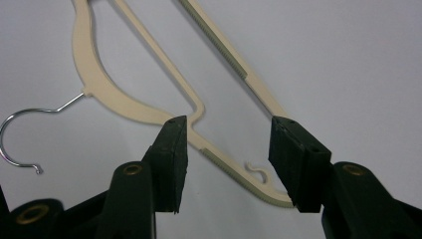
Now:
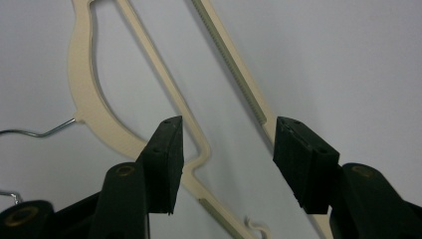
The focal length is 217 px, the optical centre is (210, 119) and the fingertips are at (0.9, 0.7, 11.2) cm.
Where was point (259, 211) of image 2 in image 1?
[256, 156]
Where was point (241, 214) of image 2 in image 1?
[240, 159]
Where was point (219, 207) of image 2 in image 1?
[220, 154]
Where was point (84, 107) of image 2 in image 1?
[90, 82]
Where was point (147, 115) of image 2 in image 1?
[147, 84]
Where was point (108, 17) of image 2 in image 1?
[104, 11]
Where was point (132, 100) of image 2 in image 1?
[132, 73]
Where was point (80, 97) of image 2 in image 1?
[86, 74]
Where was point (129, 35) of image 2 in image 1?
[123, 23]
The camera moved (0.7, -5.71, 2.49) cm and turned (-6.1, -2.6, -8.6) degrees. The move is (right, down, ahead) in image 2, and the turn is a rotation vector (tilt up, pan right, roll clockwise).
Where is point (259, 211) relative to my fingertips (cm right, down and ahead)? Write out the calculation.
Match in image 1: (256, 156)
Lens distortion: small
With the camera's turn undone = (256, 156) rotated by (6.1, 2.6, 8.6) degrees = (261, 140)
Parallax in y = 140 - 211 = -71 px
Pixels from centre = 140 - 119 = 21 px
Depth = (focal length × move down - pixels from centre × move ahead) / parallax = (217 × (-5.71) - 21 × 2.49) / (-71) = (-1239.07 - 52.29) / (-71) = -1291.36 / (-71) = 18.2 cm
Right of the camera = (x - centre x) × depth / focal length = (259 - 210) × 18.2 / 217 = 4.1 cm
Down from the camera = (y - centre y) × depth / focal length = (211 - 119) × 18.2 / 217 = 7.7 cm
Offset = (right, down, depth) - fingertips = (4.1, 7.7, 18.2) - (0.9, 0.7, 11.2) = (3.2, 7.0, 7.0) cm
Between the fingers? no
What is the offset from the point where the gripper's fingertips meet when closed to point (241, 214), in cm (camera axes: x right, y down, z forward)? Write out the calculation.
Match in image 1: (240, 159)
Lens distortion: small
With the camera's turn undone = (240, 159) rotated by (6.1, 2.6, 8.6) degrees = (245, 140)
Parallax in y = 140 - 214 = -74 px
Pixels from centre = 140 - 119 = 21 px
Depth = (focal length × move down - pixels from centre × move ahead) / parallax = (217 × (-5.71) - 21 × 2.49) / (-74) = (-1239.07 - 52.29) / (-74) = -1291.36 / (-74) = 17.5 cm
Right of the camera = (x - centre x) × depth / focal length = (241 - 210) × 17.5 / 217 = 2.5 cm
Down from the camera = (y - centre y) × depth / focal length = (214 - 119) × 17.5 / 217 = 7.7 cm
Offset = (right, down, depth) - fingertips = (2.5, 7.7, 17.5) - (0.9, 0.7, 11.2) = (1.6, 7.0, 6.3) cm
Between the fingers? no
